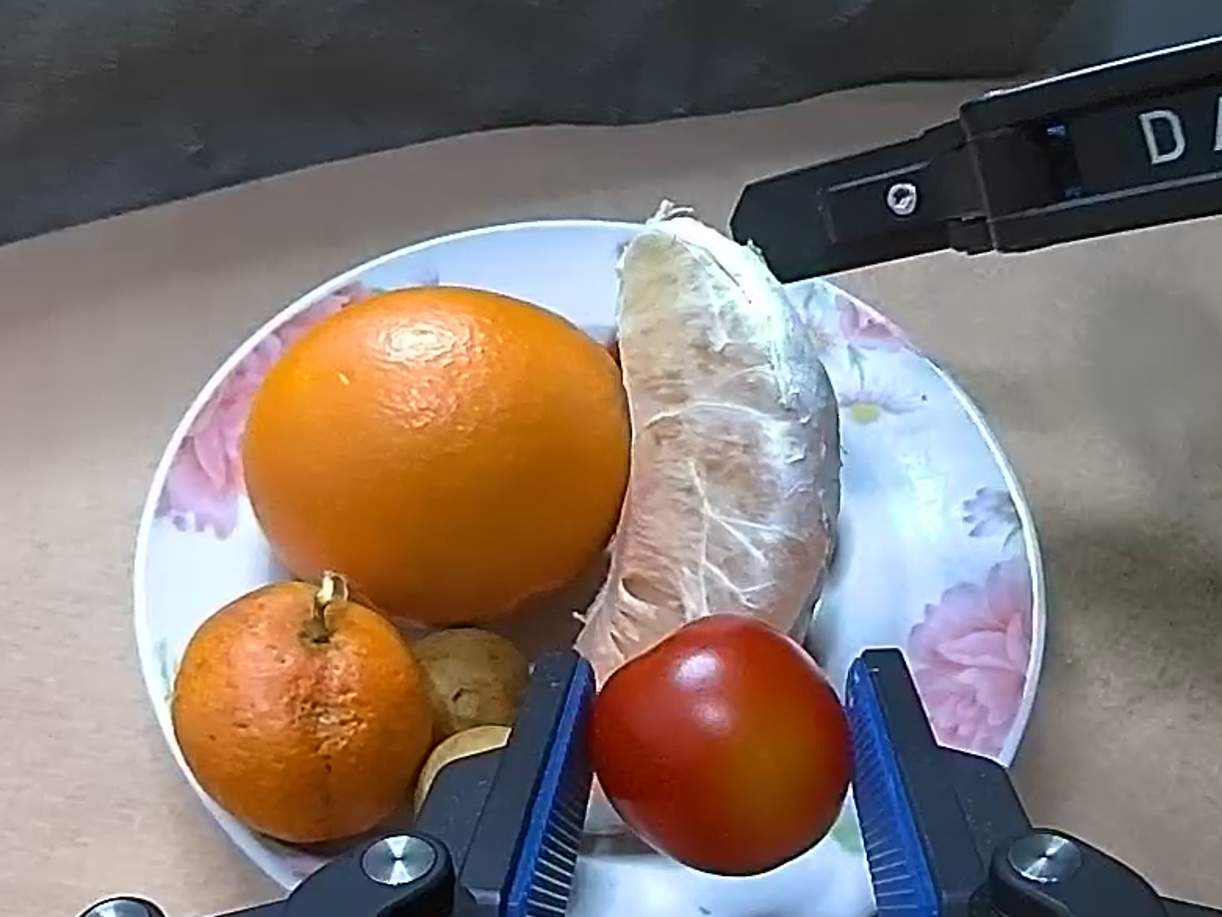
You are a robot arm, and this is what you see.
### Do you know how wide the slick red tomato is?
about 1.2 inches

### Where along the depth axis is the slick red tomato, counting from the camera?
about 4.1 inches

